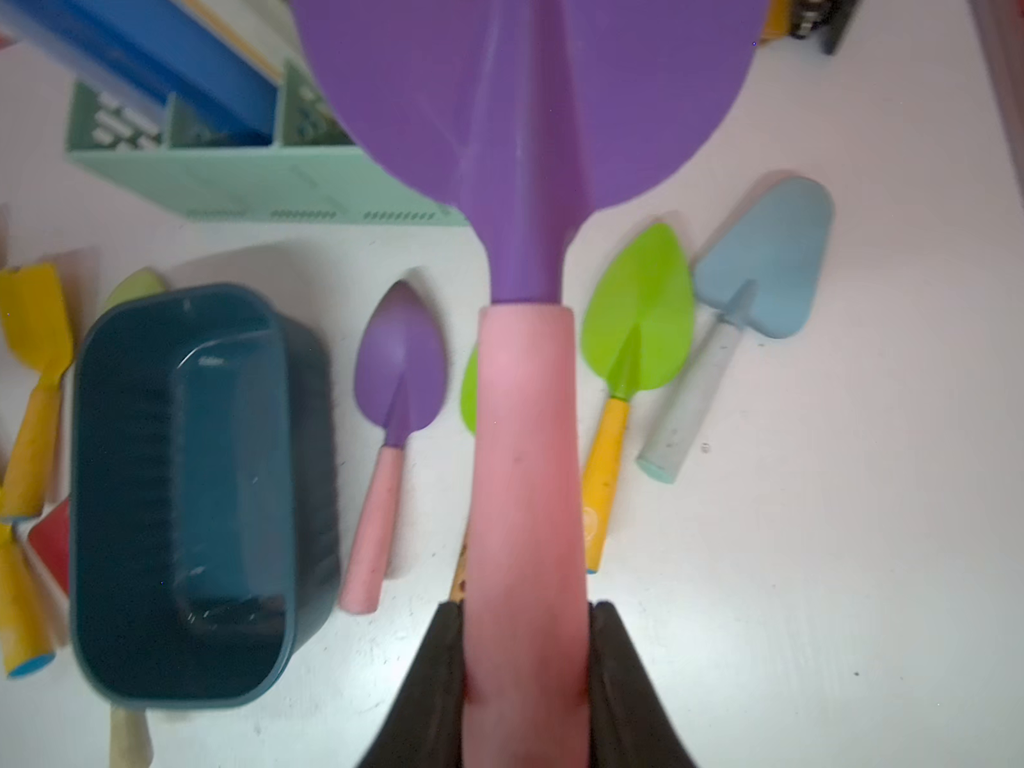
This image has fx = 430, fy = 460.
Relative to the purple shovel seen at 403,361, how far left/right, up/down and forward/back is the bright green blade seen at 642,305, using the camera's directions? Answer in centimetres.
right 17.3; up 3.5; back 2.3
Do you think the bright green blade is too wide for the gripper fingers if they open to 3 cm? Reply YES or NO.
YES.
